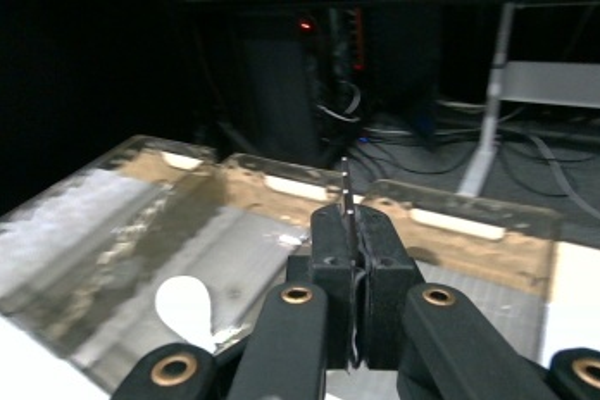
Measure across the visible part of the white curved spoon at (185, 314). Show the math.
Actual size ≈ 4.6 cm
Opposite edges: (160, 318), (210, 312)
Size in the image = √((210 - 160)² + (318 - 312)²) = 50 px
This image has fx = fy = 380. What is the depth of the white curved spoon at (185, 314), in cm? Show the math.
Distance = focal length × actual size / size in the image = 380 × 4.6 / 50 = 35.0 cm
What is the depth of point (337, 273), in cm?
7.4
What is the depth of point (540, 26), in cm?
149.3
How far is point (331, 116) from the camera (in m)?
1.63
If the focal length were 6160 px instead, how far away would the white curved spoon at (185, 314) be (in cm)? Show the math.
Distance = focal length × actual size / size in the image = 6160 × 4.6 / 50 = 566.7 cm
